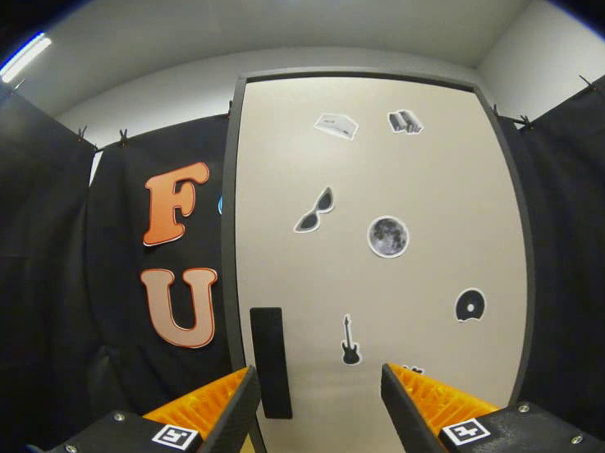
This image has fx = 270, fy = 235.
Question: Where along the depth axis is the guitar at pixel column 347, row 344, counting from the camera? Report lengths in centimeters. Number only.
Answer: 27.0

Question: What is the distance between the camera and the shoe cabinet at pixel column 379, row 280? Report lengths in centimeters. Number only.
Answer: 27.4

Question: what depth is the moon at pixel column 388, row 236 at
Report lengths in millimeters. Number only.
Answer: 278

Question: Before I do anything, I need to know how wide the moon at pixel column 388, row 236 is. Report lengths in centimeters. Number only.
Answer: 4.7

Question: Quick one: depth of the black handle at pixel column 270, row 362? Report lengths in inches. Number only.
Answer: 10.8

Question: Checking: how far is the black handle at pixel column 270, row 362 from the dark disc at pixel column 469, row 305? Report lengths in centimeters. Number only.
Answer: 23.4

